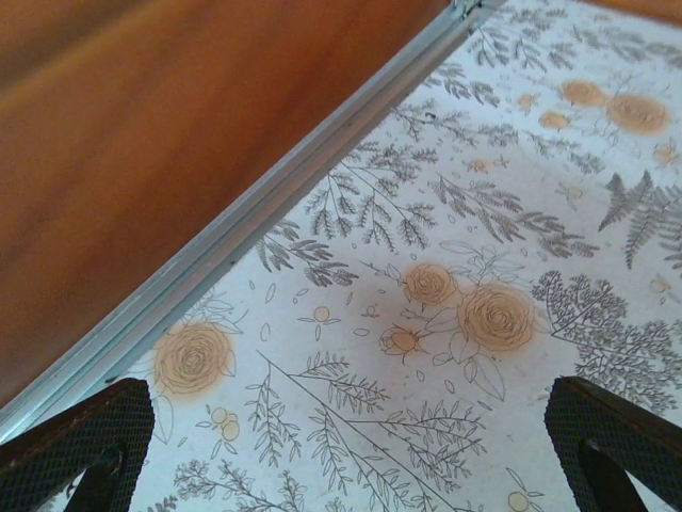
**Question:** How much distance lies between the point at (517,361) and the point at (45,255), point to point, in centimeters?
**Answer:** Roughly 27.3 cm in a straight line.

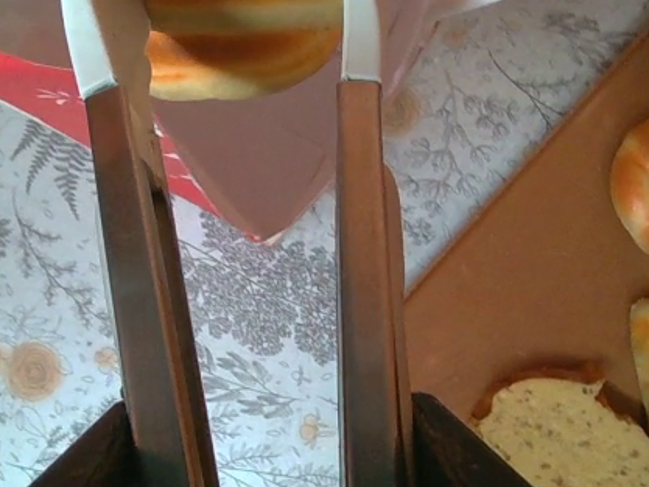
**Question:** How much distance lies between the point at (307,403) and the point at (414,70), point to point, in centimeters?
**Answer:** Roughly 23.6 cm in a straight line.

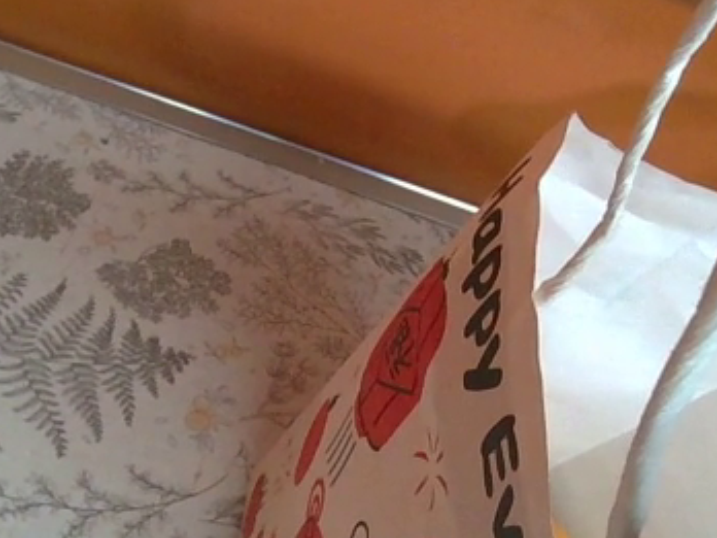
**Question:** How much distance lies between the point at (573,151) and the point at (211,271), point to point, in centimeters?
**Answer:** Roughly 29.6 cm in a straight line.

